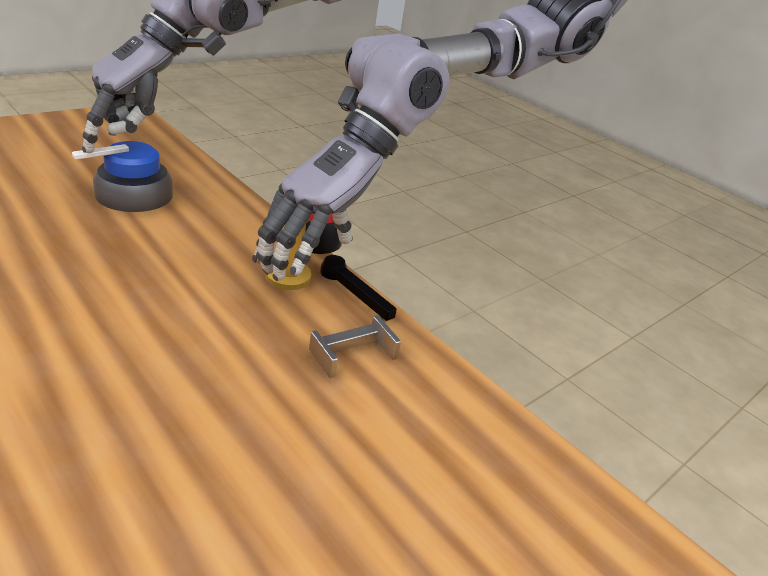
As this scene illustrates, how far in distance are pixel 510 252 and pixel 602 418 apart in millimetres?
910

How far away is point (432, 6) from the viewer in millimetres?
4758

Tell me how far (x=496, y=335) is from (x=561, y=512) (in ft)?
5.059

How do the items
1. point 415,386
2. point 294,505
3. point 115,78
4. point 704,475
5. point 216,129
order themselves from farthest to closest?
point 216,129
point 704,475
point 115,78
point 415,386
point 294,505

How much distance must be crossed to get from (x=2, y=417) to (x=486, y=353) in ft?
5.265

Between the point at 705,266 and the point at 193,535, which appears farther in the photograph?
the point at 705,266

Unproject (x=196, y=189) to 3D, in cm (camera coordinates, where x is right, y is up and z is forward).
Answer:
(-29.4, 15.4, 100.2)

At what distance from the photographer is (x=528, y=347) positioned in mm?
2101

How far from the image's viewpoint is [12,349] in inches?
26.01

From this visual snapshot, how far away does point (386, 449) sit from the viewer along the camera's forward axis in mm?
630

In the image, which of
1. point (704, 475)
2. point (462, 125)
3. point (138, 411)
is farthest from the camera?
point (462, 125)

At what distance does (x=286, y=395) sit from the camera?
2.193 ft

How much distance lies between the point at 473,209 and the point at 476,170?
17.77 inches

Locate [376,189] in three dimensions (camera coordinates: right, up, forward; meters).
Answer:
(-0.034, 0.445, 2.890)

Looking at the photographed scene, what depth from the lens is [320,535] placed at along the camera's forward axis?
541 mm

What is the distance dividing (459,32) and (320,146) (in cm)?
204.2

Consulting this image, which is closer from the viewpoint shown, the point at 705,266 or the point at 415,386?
the point at 415,386

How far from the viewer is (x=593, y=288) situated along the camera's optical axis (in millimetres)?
2476

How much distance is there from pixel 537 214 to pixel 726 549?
169.6cm

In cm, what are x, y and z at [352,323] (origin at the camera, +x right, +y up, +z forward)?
(-3.9, -4.4, 78.6)

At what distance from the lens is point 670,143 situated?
372.8cm

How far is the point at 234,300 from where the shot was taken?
2.580ft

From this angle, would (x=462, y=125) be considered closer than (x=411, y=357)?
No
